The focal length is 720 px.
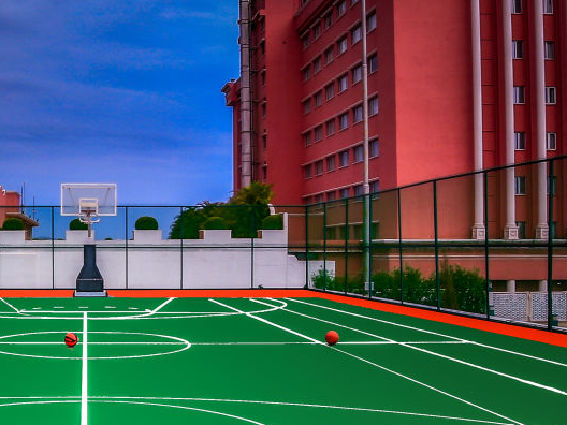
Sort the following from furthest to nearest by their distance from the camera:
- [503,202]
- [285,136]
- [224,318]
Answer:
1. [285,136]
2. [503,202]
3. [224,318]

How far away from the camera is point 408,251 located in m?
27.6

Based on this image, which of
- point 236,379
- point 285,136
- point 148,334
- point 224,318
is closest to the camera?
point 236,379

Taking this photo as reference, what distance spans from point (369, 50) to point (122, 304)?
27.3 m

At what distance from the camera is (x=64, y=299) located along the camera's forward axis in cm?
2267

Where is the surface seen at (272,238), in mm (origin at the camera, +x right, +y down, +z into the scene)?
(-639, 1102, 30128)

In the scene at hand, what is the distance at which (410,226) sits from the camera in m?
32.6

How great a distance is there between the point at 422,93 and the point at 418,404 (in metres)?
34.4

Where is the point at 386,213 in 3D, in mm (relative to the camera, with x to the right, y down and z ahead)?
(3463, 81, 28594)

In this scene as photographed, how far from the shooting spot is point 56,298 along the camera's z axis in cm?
2335

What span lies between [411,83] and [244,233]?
46.3ft

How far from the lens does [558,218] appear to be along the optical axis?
3653cm

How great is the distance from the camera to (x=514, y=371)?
33.4 ft

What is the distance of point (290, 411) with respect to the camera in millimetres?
7118

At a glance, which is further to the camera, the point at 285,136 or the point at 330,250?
the point at 285,136

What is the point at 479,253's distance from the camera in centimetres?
3302

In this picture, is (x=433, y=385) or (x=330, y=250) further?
(x=330, y=250)

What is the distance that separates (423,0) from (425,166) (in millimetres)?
8662

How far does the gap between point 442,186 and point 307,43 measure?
17390mm

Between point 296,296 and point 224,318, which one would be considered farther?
point 296,296

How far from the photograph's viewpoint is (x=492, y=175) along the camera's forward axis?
42.3 meters

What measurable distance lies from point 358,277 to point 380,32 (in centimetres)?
1970

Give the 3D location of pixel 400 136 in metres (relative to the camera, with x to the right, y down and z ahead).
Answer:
(5.50, -3.82, 40.34)
